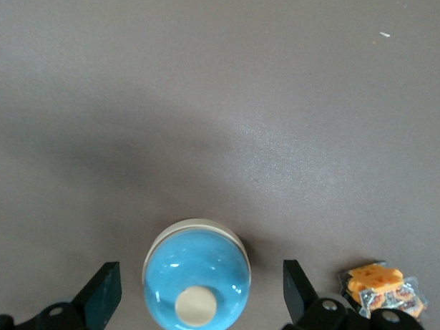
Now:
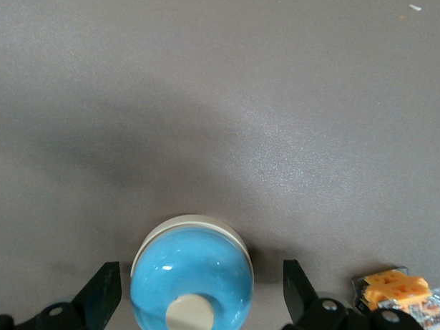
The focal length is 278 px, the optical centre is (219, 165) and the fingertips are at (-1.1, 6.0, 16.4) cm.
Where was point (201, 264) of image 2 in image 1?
[204, 261]
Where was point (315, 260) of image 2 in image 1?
[305, 256]
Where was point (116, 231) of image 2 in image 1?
[126, 229]
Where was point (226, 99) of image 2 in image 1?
[222, 116]
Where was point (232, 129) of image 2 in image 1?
[228, 143]
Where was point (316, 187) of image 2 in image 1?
[304, 192]
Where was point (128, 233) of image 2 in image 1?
[137, 230]
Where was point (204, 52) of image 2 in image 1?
[202, 76]
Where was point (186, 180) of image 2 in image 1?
[189, 187]
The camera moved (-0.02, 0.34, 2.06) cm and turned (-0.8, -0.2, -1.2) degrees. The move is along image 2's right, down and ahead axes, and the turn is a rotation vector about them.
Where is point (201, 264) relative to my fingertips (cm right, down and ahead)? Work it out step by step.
Same point in image 1: (204, 261)
Lens distortion: small
With the camera's turn undone = (204, 261) rotated by (0.8, 0.2, 1.2) degrees = (203, 256)
Disparity in y = 256 - 264 = -8 px, too small to triangulate
Depth: about 12.0 cm
Right of the camera = (x - centre x) * depth / focal length = (201 - 219) * 12.0 / 278 = -0.8 cm
Down from the camera = (y - centre y) * depth / focal length = (264 - 165) * 12.0 / 278 = 4.3 cm
From the fingertips = (right, down, depth) - fingertips = (-0.8, 4.3, 12.0) - (-1.1, 6.0, 16.4) = (0.3, -1.7, -4.4) cm
Between the fingers? no
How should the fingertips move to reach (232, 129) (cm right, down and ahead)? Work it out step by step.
Same point in image 1: (228, 143)
Lens distortion: small
With the camera's turn undone = (228, 143) rotated by (0.8, 0.2, 1.2) degrees = (229, 139)
Disparity in y = 139 - 129 = 10 px
Pixels from centre = 139 - 165 = -26 px
Depth = (focal length * move down - pixels from centre * move ahead) / disparity = (278 * 0.34 - (-26) * 2.06) / 10 = (94.52 - (-53.56)) / 10 = 148.08 / 10 = 14.8 cm
Right of the camera = (x - centre x) * depth / focal length = (232 - 219) * 14.8 / 278 = 0.7 cm
Down from the camera = (y - centre y) * depth / focal length = (129 - 165) * 14.8 / 278 = -1.9 cm
From the fingertips = (right, down, depth) - fingertips = (0.7, -1.9, 14.8) - (-1.1, 6.0, 16.4) = (1.8, -7.9, -1.6) cm
Between the fingers? no
